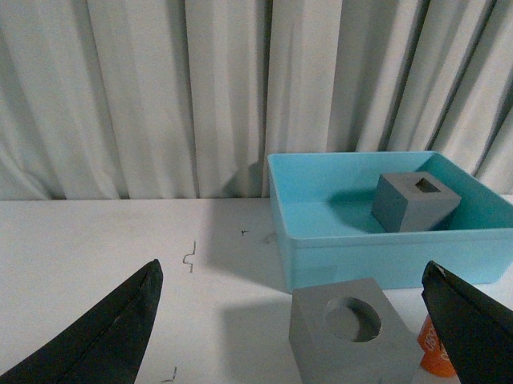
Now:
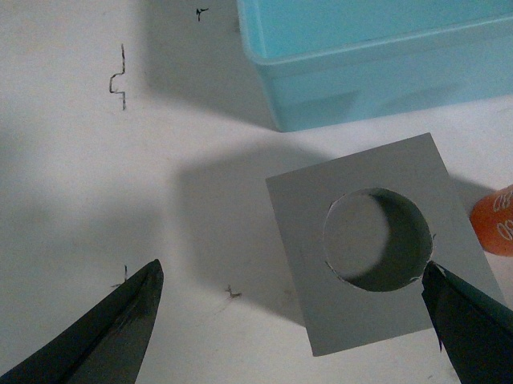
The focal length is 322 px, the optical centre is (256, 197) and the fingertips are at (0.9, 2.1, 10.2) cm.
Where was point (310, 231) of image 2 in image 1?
[319, 313]
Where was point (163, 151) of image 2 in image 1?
[213, 297]
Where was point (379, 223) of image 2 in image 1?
[354, 320]
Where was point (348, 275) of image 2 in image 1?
[342, 338]
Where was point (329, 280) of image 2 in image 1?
[332, 338]
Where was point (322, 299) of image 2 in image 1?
[328, 346]
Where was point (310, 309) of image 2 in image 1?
[320, 352]
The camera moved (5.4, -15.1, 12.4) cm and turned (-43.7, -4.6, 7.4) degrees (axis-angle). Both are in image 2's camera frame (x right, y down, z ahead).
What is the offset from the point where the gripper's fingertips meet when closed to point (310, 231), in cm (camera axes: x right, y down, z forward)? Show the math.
Same point in image 1: (319, 313)
Lens distortion: small
Corrected for the turn = (319, 313) rotated by (43.7, 4.6, -7.4) degrees = (349, 43)
Shift in y = 43 − 231 = -188 px
Pixels from centre = 43 − 197 = -154 px
Depth = (focal length × move down − pixels from centre × move ahead) / shift = (322 × (-15.1) − (-154) × 12.4) / (-188) = (-4862.2 − (-1909.6)) / (-188) = -2952.6 / (-188) = 15.7 cm
Right of the camera = (x − centre x) × depth / focal length = (310 − 256) × 15.7 / 322 = 2.6 cm
Down from the camera = (y − centre y) × depth / focal length = (231 − 197) × 15.7 / 322 = 1.7 cm
Offset = (right, down, depth) − fingertips = (2.6, 1.7, 15.7) − (0.9, 2.1, 10.2) = (1.7, -0.4, 5.5) cm
Would the fingertips close on that exact spot? no
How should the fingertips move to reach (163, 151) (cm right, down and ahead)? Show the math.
Same point in image 1: (213, 297)
Lens distortion: small
Corrected for the turn = (213, 297) rotated by (43.7, 4.6, -7.4) degrees = (235, 41)
Shift in y = 41 − 151 = -110 px
Pixels from centre = 41 − 197 = -156 px
Depth = (focal length × move down − pixels from centre × move ahead) / shift = (322 × (-15.1) − (-156) × 12.4) / (-110) = (-4862.2 − (-1934.4)) / (-110) = -2927.8 / (-110) = 26.6 cm
Right of the camera = (x − centre x) × depth / focal length = (163 − 256) × 26.6 / 322 = -7.7 cm
Down from the camera = (y − centre y) × depth / focal length = (151 − 197) × 26.6 / 322 = -3.8 cm
Offset = (right, down, depth) − fingertips = (-7.7, -3.8, 26.6) − (0.9, 2.1, 10.2) = (-8.6, -5.9, 16.4) cm
Would the fingertips close on that exact spot? no
